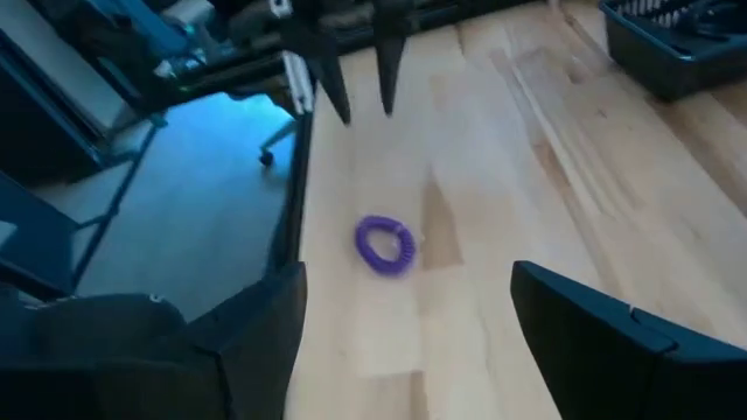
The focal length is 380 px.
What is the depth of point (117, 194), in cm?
194.9
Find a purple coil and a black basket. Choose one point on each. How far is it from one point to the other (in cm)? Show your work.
Purple coil: at (388, 267), depth ≈ 28.4 cm
Black basket: at (678, 62), depth ≈ 27.7 cm
Difference across the image ≈ 26.3 cm
Depth difference = 28.4 − 27.7 = 0.7 cm
Total distance = √(difference across the image² + depth difference²) = √(26.3² + 0.7²) = 26.3 cm
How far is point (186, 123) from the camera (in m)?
2.222
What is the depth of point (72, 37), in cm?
47.4
